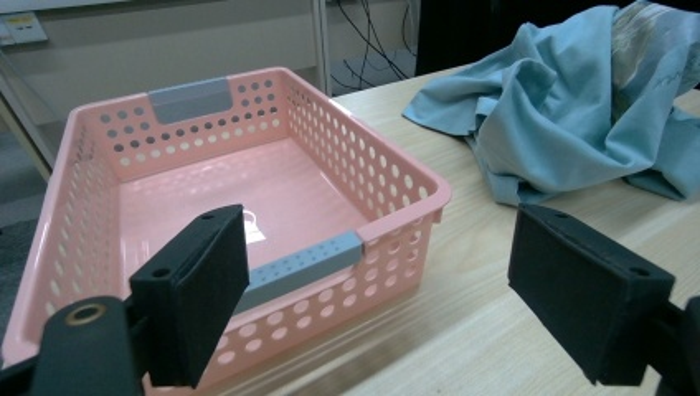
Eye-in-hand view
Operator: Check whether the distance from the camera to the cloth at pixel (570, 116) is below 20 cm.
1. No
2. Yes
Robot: 1.
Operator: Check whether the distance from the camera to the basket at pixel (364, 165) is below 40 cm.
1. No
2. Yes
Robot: 2.
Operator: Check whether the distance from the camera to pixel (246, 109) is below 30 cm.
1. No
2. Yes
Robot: 1.
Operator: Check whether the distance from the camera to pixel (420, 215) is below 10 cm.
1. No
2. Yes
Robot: 1.
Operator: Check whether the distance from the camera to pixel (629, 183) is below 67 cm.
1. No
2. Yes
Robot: 2.
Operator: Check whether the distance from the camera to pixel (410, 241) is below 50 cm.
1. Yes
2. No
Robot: 1.
